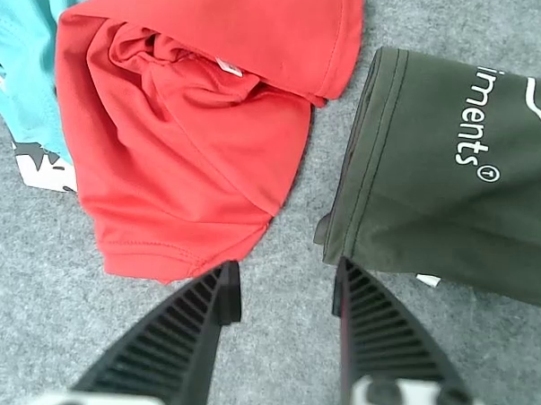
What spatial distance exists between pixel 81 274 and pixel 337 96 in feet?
0.728

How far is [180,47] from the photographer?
224mm

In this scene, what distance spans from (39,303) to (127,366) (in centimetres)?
25.4

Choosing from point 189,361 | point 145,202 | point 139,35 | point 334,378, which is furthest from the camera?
point 334,378

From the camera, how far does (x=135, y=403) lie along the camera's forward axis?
2.85 inches

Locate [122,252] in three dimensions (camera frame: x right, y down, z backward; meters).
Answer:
(-0.095, 0.032, -0.259)

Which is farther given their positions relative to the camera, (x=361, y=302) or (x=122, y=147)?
(x=122, y=147)

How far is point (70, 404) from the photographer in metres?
0.071

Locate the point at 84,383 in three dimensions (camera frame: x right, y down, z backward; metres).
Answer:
(-0.037, 0.036, -0.079)

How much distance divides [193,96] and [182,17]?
0.041 m

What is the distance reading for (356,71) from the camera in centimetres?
29.3

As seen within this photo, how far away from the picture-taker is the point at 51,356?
0.949ft

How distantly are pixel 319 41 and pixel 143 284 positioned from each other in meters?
0.202

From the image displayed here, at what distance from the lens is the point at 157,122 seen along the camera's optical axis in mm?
227

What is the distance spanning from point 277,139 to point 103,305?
0.173 meters

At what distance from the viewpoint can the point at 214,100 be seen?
0.237 meters

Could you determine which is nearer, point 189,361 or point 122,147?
point 189,361

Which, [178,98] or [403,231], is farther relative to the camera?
[403,231]

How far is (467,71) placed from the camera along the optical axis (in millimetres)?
279

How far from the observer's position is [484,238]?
25.5cm

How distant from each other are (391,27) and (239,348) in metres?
0.252

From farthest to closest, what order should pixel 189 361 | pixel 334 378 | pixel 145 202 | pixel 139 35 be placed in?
pixel 334 378, pixel 145 202, pixel 139 35, pixel 189 361

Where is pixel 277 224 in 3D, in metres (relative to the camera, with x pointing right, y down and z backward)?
(0.005, 0.016, -0.286)
